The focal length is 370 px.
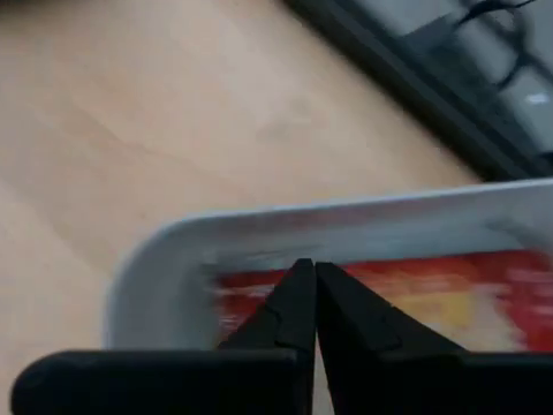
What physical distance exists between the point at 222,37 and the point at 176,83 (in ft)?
0.114

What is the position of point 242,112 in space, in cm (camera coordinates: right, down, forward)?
(-1.7, -4.6, 18.3)

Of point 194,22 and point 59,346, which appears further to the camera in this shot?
point 194,22

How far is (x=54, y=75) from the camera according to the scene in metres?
0.170

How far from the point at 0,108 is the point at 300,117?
0.446ft

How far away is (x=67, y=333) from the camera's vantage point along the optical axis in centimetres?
15.1

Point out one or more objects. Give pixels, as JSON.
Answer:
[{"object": "red-and-yellow packet", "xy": [459, 293]}]

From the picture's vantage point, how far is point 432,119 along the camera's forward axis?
7.60 inches

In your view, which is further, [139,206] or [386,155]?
[386,155]

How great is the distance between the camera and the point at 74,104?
0.169 m

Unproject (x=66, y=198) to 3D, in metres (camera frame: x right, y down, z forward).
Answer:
(-0.091, -0.004, 0.161)

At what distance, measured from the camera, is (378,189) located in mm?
188

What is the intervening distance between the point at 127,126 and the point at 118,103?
1.2 cm

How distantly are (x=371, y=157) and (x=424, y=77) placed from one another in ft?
0.156

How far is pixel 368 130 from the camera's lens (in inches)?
7.59

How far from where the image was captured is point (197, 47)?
0.185 m

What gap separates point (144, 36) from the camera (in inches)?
7.14

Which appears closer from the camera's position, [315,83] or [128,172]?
[128,172]
